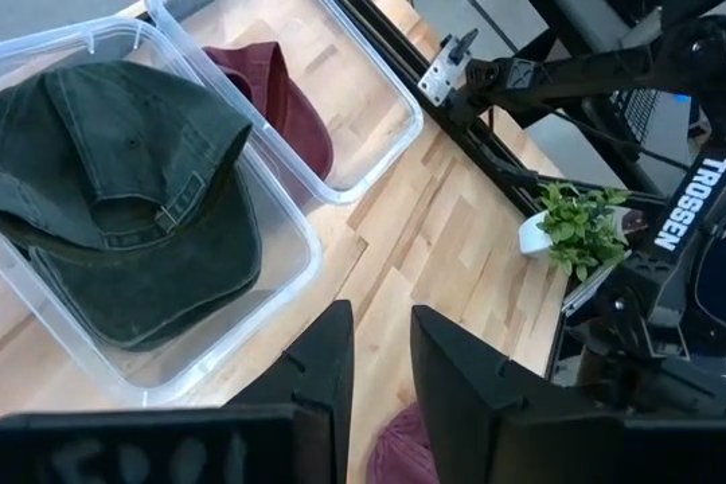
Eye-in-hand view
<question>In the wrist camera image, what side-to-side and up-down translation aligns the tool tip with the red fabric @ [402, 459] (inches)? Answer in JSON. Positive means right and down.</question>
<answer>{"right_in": 2, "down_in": 13}</answer>
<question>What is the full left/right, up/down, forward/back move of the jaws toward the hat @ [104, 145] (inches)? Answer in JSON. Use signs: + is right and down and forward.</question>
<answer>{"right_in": -7, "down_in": -1, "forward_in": 9}</answer>
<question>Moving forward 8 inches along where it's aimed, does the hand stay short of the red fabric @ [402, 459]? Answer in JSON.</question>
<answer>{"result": true}</answer>
